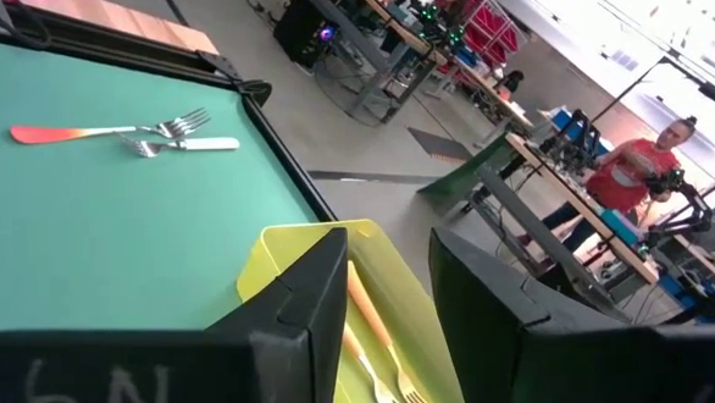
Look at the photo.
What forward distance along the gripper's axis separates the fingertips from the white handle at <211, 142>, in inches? 15.4 inches
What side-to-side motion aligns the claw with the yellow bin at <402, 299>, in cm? 3.8 centimetres right
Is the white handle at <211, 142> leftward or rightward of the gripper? Left
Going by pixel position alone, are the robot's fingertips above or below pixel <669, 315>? Above
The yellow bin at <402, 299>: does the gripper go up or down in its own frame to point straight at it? Down
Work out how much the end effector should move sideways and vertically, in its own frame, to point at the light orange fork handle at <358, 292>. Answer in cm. 1.4 centimetres left; 23.1 centimetres down
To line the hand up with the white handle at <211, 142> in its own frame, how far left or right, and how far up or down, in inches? 7.8 inches left; 3.0 inches down
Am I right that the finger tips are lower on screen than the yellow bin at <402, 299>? No
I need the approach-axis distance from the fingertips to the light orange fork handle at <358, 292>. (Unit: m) 0.292 metres
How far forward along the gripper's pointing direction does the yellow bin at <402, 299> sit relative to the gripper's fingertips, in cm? 28.9 centimetres
